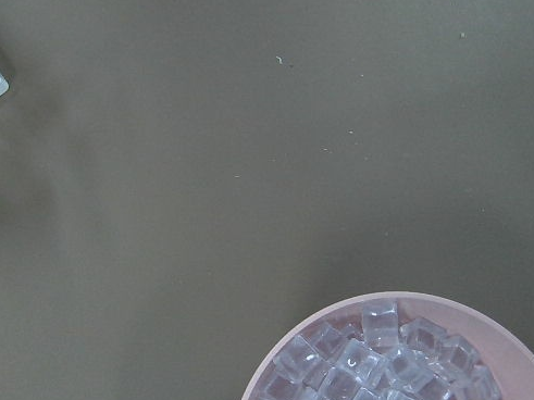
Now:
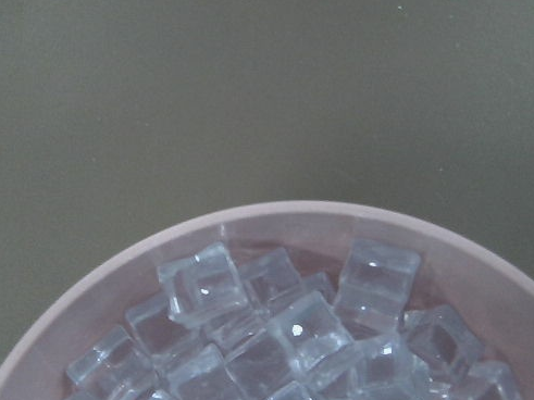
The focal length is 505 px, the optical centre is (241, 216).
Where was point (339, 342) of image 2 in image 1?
[375, 359]
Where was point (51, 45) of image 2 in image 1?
[133, 249]
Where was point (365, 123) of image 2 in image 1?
[334, 223]
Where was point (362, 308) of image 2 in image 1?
[379, 338]
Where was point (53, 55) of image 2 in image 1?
[137, 255]
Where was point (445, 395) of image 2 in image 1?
[437, 363]
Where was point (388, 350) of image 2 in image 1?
[399, 352]
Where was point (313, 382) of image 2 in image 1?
[370, 384]
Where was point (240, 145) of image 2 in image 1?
[268, 264]
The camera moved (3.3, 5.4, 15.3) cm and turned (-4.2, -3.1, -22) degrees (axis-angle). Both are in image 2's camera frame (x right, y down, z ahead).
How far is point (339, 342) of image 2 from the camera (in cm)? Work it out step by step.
Match in image 1: (375, 359)
Lens distortion: small
Corrected for the turn = (375, 359) rotated by (4.2, 3.1, 22) degrees = (345, 366)
Shift in y = 366 - 342 = 24 px
Pixels from centre = 366 - 216 = 150 px
Depth = (focal length × move down - pixels from centre × move ahead) / shift = (505 × 5.4 - 150 × 15.3) / 24 = (2727 - 2295) / 24 = 432 / 24 = 18.0 cm
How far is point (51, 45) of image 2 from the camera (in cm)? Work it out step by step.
Match in image 1: (133, 249)
Lens distortion: small
Corrected for the turn = (133, 249) rotated by (4.2, 3.1, 22) degrees = (163, 175)
Shift in y = 175 - 45 = 130 px
Pixels from centre = 175 - 216 = -41 px
Depth = (focal length × move down - pixels from centre × move ahead) / shift = (505 × 5.4 - (-41) × 15.3) / 130 = (2727 - (-627.3)) / 130 = 3354.3 / 130 = 25.8 cm
